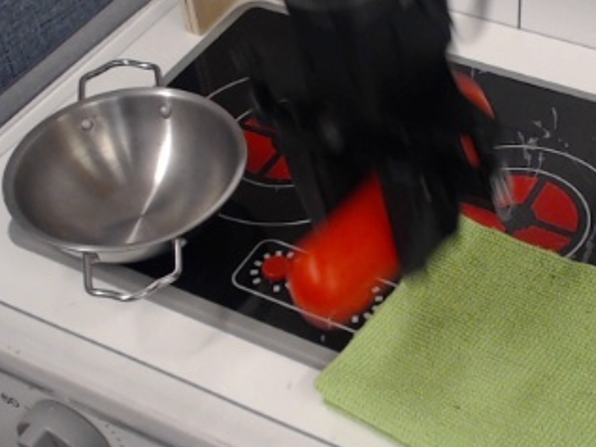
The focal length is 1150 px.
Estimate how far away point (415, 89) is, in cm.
35.6
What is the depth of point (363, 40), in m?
0.343
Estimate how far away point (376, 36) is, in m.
0.348
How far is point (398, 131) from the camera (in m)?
0.371
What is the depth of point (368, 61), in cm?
34.9
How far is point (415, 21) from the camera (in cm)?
36.4
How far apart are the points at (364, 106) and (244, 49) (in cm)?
4.5
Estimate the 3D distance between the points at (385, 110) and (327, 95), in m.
0.024
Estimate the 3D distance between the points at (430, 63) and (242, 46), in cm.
6.8
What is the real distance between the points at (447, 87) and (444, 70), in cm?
0.9
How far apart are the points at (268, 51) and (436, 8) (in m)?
0.058
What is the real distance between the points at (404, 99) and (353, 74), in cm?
1.8
